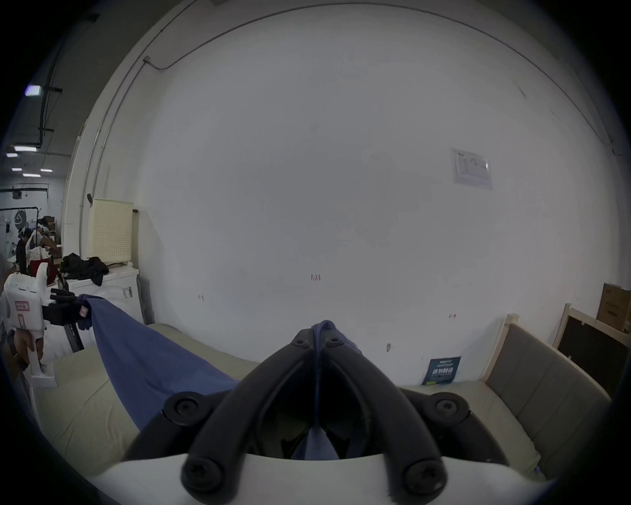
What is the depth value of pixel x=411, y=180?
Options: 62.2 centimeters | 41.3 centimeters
62.2 centimeters
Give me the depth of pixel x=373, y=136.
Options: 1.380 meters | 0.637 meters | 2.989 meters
0.637 meters
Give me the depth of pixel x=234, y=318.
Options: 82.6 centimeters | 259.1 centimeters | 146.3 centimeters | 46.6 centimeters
82.6 centimeters
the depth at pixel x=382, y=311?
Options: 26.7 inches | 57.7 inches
26.7 inches
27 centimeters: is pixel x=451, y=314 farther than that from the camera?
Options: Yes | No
Yes
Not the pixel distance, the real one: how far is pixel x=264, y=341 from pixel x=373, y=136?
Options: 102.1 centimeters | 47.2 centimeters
102.1 centimeters
